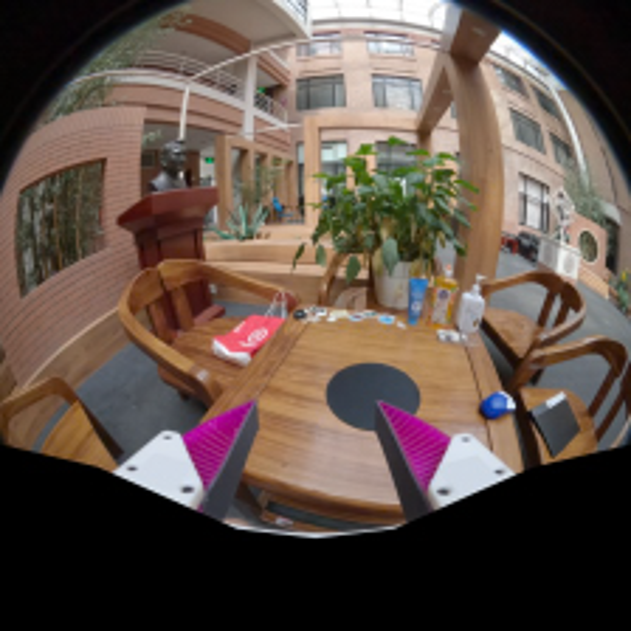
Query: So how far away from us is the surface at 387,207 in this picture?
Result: About 100.7cm
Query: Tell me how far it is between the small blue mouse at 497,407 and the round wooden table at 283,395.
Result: About 48.6cm
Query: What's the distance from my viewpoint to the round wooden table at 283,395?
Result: About 52.2cm
